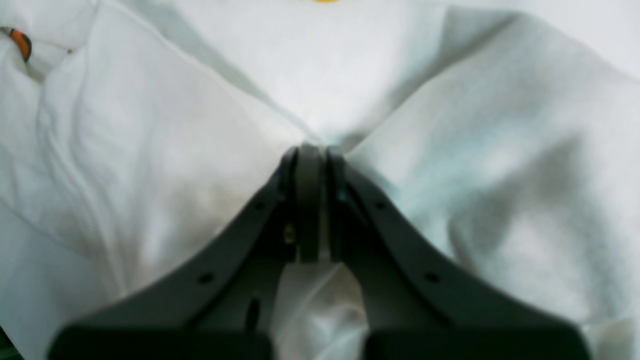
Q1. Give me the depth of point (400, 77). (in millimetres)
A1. ~137 mm.

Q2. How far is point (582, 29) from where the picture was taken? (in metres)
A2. ~0.115 m.

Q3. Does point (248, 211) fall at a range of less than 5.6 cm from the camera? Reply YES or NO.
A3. NO.

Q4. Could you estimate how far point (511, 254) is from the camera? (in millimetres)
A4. ~112 mm.

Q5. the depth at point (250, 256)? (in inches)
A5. ~2.7 in.

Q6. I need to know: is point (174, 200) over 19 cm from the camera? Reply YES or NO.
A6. NO.

